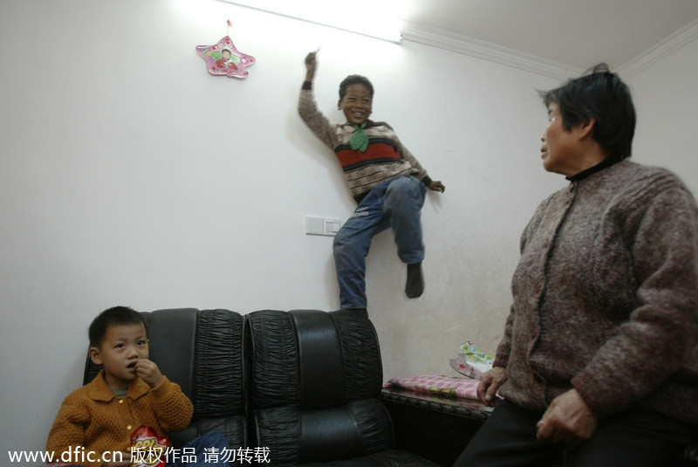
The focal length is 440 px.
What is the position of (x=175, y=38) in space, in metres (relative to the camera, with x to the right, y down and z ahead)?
(-0.82, -0.93, 2.09)

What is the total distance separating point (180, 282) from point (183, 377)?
1.68 ft

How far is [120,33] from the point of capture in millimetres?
2008

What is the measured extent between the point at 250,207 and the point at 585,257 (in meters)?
1.50

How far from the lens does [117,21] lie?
201cm

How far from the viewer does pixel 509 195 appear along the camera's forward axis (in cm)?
275

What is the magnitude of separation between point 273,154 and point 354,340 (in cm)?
99

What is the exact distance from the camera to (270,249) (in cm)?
203

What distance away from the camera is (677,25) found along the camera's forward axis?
9.02 feet

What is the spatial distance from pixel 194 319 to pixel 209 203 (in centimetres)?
60

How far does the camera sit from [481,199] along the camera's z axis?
8.63ft

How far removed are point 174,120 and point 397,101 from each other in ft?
3.98

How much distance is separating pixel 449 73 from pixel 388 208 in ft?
3.90

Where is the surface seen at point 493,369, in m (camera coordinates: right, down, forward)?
(0.39, 0.36, 1.17)

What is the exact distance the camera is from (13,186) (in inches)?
68.0

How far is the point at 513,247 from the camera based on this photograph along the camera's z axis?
267cm

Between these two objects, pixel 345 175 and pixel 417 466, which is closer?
pixel 417 466

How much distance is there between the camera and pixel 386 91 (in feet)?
8.20

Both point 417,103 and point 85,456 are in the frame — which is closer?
point 85,456

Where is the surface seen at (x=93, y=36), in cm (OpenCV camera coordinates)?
(-114, -88, 196)

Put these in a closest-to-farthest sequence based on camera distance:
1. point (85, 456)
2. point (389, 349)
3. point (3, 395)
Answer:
point (85, 456), point (3, 395), point (389, 349)

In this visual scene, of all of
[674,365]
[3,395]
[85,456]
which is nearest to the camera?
[674,365]
